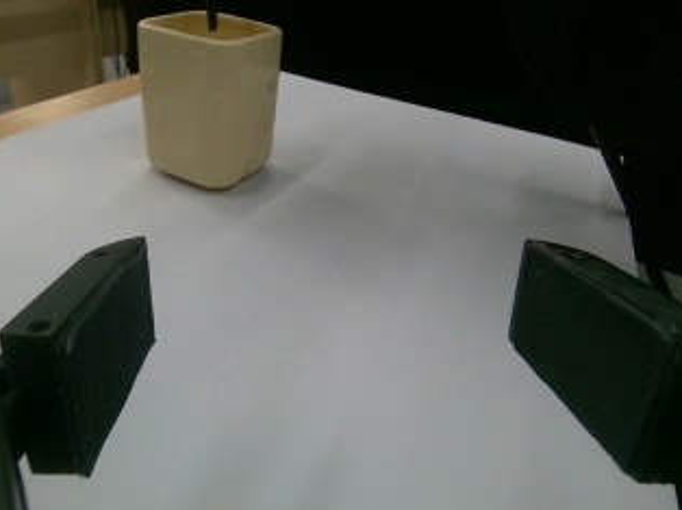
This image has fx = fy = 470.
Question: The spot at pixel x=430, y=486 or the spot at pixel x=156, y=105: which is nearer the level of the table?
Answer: the spot at pixel x=430, y=486

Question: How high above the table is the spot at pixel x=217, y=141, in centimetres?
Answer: 4.2 cm

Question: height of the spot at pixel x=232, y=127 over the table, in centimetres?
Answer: 5.2 cm

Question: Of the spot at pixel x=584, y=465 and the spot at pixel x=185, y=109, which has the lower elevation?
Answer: the spot at pixel x=584, y=465

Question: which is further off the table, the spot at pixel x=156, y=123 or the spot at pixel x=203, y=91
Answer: the spot at pixel x=203, y=91

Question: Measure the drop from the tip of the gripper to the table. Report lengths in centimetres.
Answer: 11.2 cm

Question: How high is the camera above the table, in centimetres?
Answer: 18.4 cm

